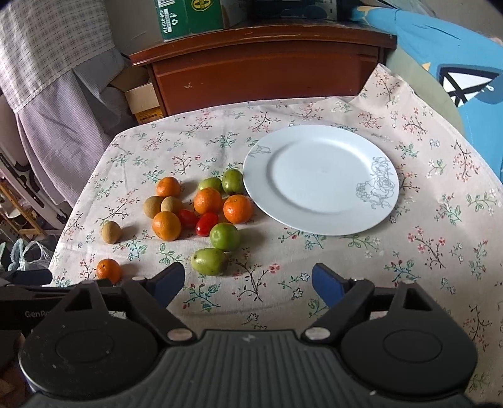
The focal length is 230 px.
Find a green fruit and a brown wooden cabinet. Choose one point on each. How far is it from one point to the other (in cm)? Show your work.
Green fruit: pixel (208, 261), depth ~ 21.0 cm
Brown wooden cabinet: pixel (260, 72), depth ~ 37.5 cm
Gap in the image plane ~ 30.5 cm
Depth gap = 37.5 - 21.0 = 16.5 cm
Distance = sqrt(gap in the image plane**2 + depth gap**2) = sqrt(30.5**2 + 16.5**2) = 34.7 cm
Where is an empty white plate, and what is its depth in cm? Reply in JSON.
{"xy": [320, 179], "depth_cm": 28.6}
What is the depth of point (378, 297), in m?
0.079
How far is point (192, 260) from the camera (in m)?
0.219
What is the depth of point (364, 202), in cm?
25.1
